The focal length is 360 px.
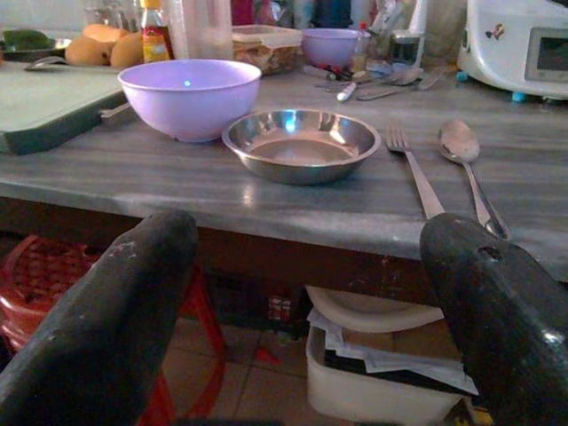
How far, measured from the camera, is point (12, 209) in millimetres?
320

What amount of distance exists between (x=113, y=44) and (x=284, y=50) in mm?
299

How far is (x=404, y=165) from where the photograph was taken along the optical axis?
1.117 ft

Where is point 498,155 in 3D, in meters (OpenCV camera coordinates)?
(0.217, -0.058, 0.371)

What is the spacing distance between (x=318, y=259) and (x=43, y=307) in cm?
43.4

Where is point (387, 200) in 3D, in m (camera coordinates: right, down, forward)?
(0.079, -0.009, 0.288)

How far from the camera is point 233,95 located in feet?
1.100

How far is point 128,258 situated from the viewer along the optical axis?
0.231ft

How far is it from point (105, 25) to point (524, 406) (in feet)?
2.782

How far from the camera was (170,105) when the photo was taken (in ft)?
1.067

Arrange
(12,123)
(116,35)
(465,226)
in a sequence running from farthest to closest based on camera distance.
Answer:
1. (116,35)
2. (12,123)
3. (465,226)

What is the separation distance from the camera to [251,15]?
760mm

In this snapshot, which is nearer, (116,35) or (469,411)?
(116,35)

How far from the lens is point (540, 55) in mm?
529

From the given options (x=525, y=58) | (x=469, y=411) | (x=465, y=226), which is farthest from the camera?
(x=469, y=411)

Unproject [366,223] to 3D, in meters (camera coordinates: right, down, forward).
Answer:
(0.056, 0.009, 0.261)

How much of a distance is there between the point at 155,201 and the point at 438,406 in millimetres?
677

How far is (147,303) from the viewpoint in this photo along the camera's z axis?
70 mm

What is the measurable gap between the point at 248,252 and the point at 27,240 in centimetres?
52.7

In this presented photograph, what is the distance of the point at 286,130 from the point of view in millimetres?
366

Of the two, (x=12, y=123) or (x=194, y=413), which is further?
(x=194, y=413)

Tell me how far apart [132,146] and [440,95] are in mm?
466

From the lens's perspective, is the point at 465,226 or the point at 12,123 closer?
the point at 465,226
